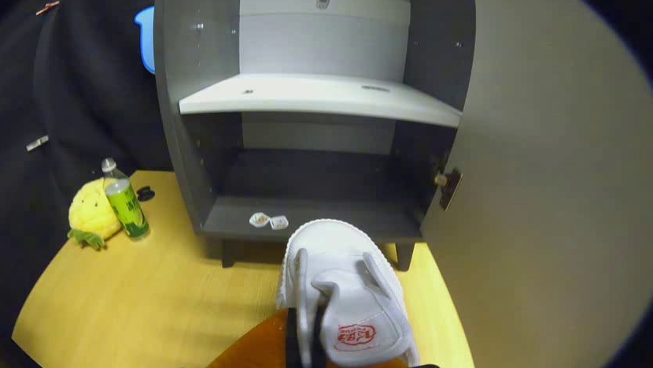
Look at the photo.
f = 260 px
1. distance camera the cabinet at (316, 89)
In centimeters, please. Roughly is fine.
31 cm or so.
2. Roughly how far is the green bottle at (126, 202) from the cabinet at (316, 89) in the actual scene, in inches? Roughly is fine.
The distance is about 17 in.
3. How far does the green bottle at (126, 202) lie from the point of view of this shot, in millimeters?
It's about 396 mm away.
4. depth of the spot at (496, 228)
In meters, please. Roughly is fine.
Approximately 0.22 m.
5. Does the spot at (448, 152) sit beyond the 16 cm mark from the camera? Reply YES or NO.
YES
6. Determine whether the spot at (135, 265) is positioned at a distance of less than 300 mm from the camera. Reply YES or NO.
NO
